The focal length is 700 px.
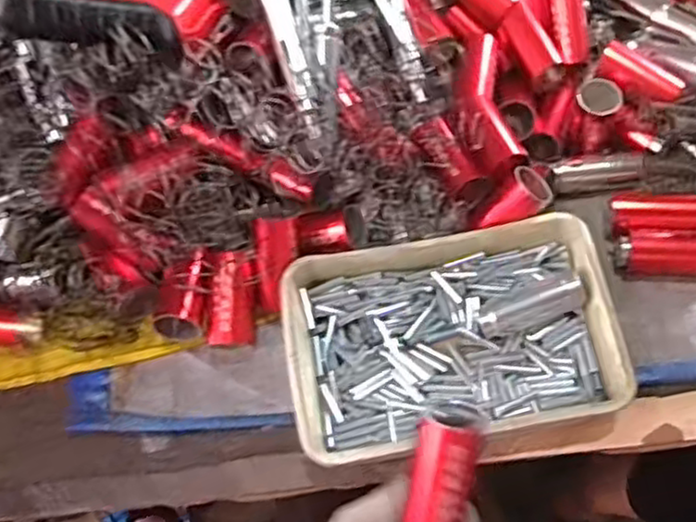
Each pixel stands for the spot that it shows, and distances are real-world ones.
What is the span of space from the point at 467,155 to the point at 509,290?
0.311 ft

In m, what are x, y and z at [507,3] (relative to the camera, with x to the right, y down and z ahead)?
(0.120, -0.187, 0.529)

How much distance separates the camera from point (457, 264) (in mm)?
477

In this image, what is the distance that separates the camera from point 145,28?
1.569 ft

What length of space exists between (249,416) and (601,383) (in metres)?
0.229

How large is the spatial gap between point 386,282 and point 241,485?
16.1 cm

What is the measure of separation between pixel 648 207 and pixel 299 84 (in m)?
0.250

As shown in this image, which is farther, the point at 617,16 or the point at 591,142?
the point at 617,16

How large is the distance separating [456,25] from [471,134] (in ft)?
0.395

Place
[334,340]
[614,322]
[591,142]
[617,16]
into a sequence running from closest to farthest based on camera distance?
[614,322], [334,340], [591,142], [617,16]

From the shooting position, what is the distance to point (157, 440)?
0.459 meters

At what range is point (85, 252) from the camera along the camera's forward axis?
0.511 metres

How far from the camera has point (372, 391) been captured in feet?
1.456

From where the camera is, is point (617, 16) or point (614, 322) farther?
point (617, 16)

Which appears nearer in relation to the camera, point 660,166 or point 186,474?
point 186,474

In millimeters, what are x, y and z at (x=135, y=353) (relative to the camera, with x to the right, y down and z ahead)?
(-140, 64, 495)

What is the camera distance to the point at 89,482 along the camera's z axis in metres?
0.453

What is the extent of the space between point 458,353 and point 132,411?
0.213 metres

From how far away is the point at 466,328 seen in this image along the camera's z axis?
459mm

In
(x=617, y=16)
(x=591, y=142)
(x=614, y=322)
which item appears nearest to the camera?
(x=614, y=322)

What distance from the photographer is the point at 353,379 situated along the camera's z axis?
0.448 metres

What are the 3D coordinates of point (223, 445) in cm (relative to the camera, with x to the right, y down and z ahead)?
(-7.7, 11.8, 45.2)

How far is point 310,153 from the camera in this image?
0.498 meters
